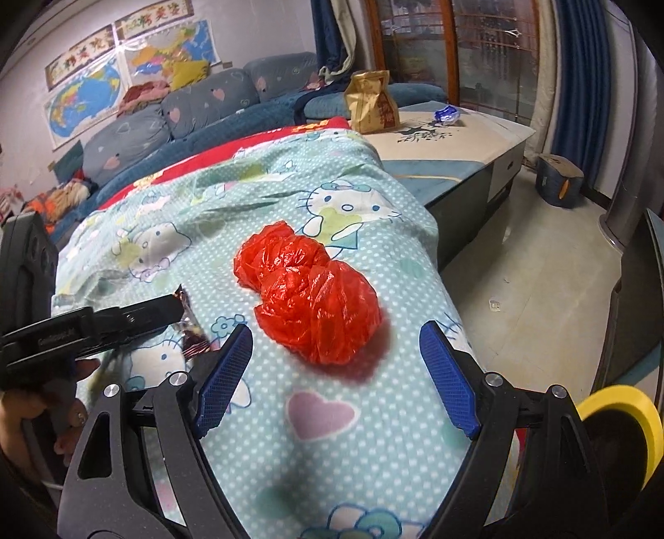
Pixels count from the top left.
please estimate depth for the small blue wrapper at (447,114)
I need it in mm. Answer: 871 mm
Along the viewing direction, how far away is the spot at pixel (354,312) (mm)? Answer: 130 mm
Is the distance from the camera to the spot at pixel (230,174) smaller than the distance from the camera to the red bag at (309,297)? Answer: no
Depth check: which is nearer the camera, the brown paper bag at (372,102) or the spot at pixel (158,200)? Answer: the spot at pixel (158,200)
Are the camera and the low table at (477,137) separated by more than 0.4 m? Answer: yes
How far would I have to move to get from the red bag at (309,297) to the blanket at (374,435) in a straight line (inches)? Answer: 3.2 in
